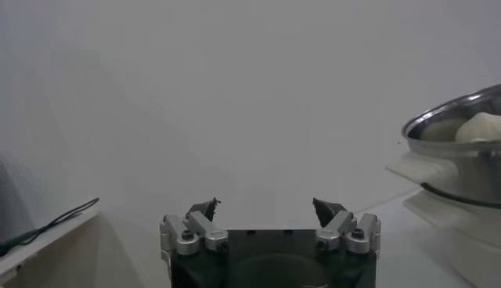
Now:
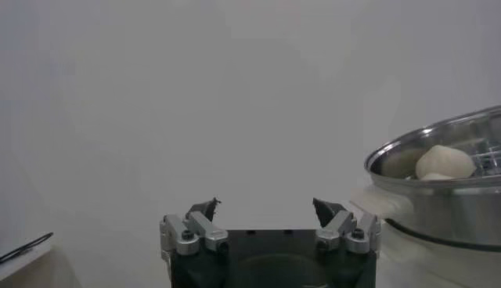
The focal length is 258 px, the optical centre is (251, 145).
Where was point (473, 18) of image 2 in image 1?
out of view
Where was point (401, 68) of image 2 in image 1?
[442, 34]
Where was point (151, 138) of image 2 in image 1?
[184, 111]
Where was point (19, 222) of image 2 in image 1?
[69, 189]
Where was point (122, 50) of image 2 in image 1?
[155, 24]
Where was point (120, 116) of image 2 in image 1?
[154, 89]
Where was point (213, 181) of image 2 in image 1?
[244, 153]
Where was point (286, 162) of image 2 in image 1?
[316, 134]
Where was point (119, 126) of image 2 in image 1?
[154, 99]
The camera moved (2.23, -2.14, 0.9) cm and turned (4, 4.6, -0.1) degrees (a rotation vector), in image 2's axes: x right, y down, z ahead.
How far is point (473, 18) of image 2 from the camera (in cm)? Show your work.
In image 1: out of view, so can't triangulate
Depth by eye ≈ 60.3 cm
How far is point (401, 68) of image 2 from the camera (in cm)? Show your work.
In image 1: (442, 34)
Lens distortion: small
Without the rotation = (442, 34) rotated by (-4, -4.6, 0.1) degrees = (407, 60)
Shift in y = 60 - 68 = -8 px, too small to triangulate
Depth by eye ≈ 60.2 cm
